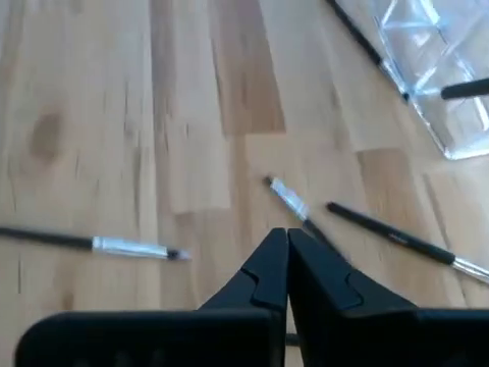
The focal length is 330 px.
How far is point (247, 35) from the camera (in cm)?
25.5
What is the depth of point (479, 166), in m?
0.234
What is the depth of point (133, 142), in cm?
20.8
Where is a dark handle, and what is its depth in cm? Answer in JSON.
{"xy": [406, 240], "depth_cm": 20.3}
